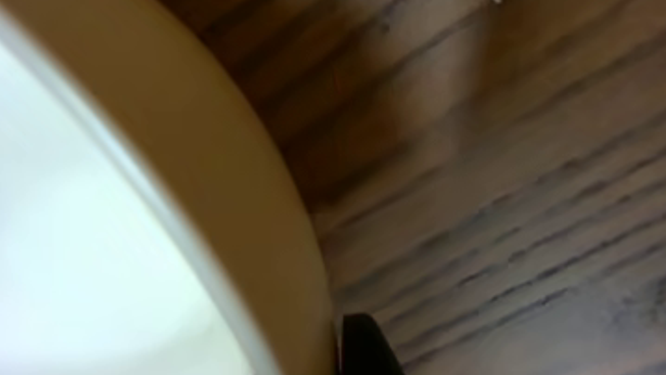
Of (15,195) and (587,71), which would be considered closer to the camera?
(587,71)

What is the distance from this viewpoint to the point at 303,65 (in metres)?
0.11

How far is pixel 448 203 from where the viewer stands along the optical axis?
0.379 ft

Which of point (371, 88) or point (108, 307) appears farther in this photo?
point (108, 307)

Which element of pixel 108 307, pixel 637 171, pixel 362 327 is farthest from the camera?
pixel 108 307

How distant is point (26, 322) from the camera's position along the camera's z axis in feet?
0.46

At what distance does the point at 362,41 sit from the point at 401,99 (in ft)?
0.04

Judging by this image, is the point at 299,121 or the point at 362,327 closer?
the point at 362,327

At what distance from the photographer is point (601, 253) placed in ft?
0.38

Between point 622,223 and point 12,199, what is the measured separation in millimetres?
122

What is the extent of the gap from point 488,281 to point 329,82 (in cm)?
5.0

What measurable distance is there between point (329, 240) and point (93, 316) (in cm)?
5.7

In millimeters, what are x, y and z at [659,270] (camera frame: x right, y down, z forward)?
(61, 15, 114)

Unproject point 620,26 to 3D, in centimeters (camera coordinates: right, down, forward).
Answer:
(4.8, -2.7, 9.9)

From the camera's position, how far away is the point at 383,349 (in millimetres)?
81

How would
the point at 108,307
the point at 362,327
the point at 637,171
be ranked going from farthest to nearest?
the point at 108,307 > the point at 637,171 > the point at 362,327

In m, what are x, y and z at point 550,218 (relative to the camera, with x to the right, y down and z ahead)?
(0.040, 0.006, 0.114)

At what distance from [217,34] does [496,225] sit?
0.06m

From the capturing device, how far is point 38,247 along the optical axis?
0.430ft

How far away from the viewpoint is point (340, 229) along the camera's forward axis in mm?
121

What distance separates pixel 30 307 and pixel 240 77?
2.93 inches

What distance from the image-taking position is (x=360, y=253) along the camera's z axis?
0.401 feet

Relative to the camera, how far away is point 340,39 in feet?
0.35
